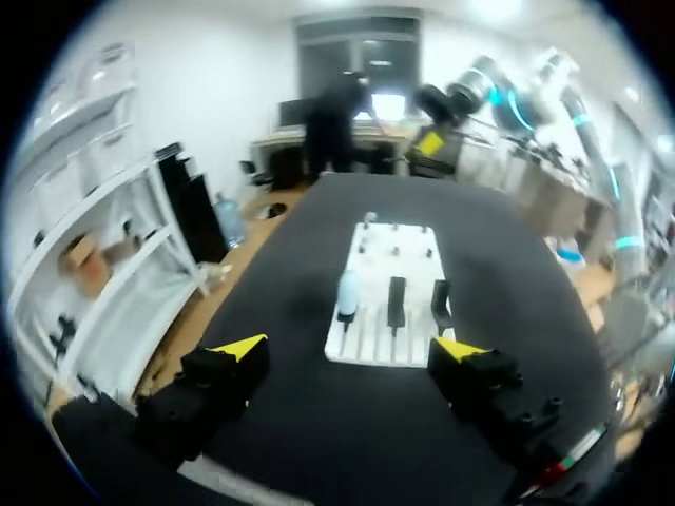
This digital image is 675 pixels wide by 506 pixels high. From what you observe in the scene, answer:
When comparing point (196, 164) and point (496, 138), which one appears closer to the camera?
point (196, 164)

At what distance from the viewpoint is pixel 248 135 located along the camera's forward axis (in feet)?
6.581

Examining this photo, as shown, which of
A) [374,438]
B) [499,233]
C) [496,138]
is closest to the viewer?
[374,438]

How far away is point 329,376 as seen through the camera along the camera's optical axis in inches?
8.57

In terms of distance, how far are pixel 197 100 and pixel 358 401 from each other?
223.5 cm

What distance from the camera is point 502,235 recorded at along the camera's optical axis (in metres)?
0.421

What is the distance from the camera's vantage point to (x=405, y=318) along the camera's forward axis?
0.270 meters

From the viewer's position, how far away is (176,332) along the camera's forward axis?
3.442 ft

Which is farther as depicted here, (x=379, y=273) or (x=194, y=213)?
(x=194, y=213)

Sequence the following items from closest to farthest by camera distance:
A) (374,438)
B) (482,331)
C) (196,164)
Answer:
1. (374,438)
2. (482,331)
3. (196,164)

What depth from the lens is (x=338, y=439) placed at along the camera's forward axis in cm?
16.1

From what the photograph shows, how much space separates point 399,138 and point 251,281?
1887 mm

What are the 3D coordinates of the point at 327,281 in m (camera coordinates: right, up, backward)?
(-0.031, -0.037, -0.338)

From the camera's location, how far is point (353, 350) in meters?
0.238

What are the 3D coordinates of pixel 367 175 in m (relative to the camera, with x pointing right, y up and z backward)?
(0.070, 0.290, -0.743)

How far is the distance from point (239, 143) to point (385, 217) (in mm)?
2199

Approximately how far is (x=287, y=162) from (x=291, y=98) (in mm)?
945

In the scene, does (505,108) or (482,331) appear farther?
(505,108)

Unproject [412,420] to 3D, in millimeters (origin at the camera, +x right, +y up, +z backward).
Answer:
(65, -161, -170)

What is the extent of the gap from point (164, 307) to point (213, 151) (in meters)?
1.433

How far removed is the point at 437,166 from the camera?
4.796 feet

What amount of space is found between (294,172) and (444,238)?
2.552 metres

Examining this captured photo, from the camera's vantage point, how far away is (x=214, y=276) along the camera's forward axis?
1.365 m
